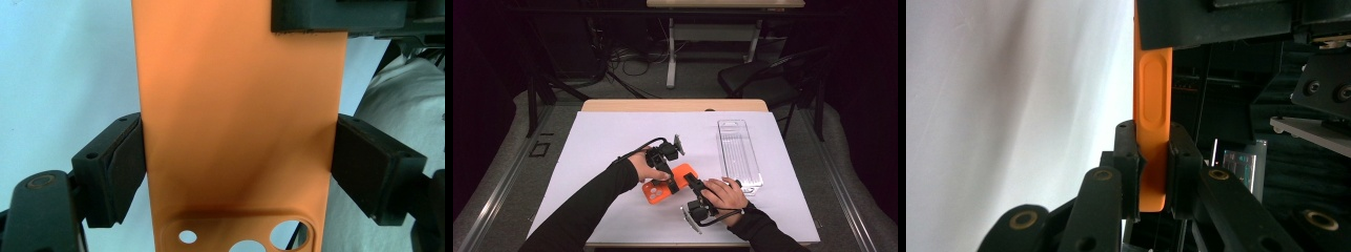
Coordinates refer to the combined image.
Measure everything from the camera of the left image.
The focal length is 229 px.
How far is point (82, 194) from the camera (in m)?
0.06
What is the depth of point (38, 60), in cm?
13.3
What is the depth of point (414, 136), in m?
0.23
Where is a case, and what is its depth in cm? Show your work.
Location: (236, 105)
Endpoints: (143, 126), (335, 126)
Span in pixels = 335 - 143 = 192 px
Real span ≈ 7.1 cm
Depth = focal length * real span / span in pixels = 229 * 7.1 / 192 = 8.5 cm
